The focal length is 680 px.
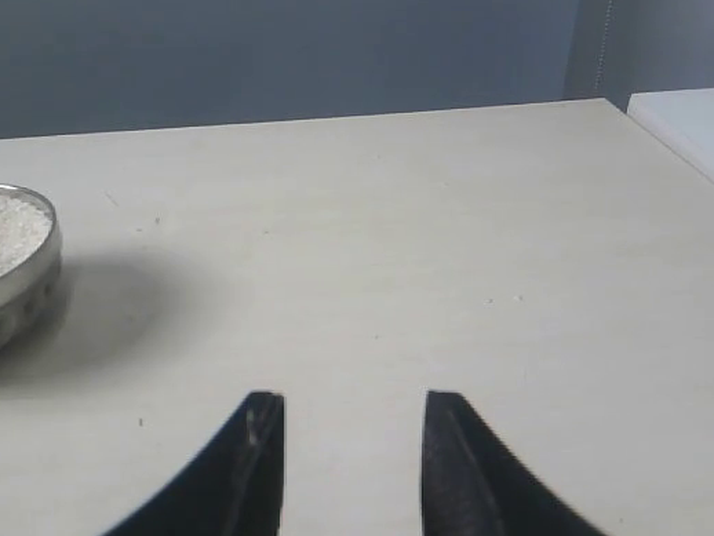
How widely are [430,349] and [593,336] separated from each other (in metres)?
0.099

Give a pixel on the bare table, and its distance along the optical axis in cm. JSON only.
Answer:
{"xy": [501, 245], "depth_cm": 49.3}

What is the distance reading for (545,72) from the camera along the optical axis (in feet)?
3.304

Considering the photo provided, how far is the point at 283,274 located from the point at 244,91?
21.86 inches

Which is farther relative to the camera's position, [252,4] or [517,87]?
[517,87]

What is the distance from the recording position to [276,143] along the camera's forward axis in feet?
2.100

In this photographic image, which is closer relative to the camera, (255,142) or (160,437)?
(160,437)

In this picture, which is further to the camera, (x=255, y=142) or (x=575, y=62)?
(x=575, y=62)

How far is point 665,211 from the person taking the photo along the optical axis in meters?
0.531

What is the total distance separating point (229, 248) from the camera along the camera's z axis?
492mm

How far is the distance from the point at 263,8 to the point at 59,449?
0.694m

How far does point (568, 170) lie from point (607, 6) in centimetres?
49.0

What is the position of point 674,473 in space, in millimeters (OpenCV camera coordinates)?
(152, 98, 329)

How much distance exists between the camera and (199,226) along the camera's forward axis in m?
0.518

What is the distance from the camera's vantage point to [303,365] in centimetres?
39.1

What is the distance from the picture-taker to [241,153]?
2.047 feet

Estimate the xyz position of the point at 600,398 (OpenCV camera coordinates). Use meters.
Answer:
(0.131, 0.071, 0.369)

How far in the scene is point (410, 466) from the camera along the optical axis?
1.093 ft
